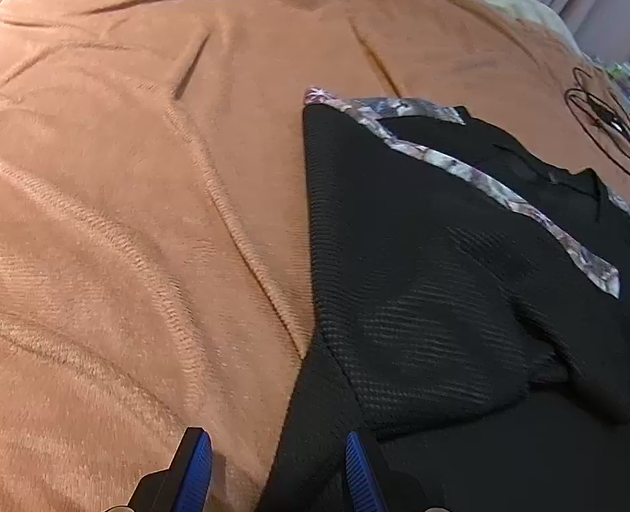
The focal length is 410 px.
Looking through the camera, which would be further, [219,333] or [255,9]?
[255,9]

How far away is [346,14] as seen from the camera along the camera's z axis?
0.40 m

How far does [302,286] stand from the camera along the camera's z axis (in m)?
0.18

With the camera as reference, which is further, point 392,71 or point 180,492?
point 392,71

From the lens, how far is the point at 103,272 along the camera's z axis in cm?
15.2

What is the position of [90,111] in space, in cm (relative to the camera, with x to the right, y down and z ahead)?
(-12.8, -9.2, 21.0)

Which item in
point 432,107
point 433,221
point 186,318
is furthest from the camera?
point 432,107

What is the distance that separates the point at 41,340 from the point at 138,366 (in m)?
0.04

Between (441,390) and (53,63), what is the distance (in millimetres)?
318

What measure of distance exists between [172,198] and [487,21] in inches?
24.68

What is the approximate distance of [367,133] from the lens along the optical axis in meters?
0.25

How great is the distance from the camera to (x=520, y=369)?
0.551 feet

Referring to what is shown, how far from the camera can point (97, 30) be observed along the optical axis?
0.893 ft

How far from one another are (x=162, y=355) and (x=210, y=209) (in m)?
0.08

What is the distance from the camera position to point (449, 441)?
5.91 inches

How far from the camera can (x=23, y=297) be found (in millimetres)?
135

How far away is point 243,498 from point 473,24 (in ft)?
2.14

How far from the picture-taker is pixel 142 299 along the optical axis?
0.15m

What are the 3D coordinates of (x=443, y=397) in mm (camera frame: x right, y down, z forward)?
(52, 53, 150)

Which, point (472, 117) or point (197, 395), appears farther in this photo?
point (472, 117)

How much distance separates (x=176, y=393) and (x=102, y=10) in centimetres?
35.4

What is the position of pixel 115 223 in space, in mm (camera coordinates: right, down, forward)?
(-87, -17, 168)

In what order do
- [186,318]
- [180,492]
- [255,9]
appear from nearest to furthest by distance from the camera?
[180,492]
[186,318]
[255,9]
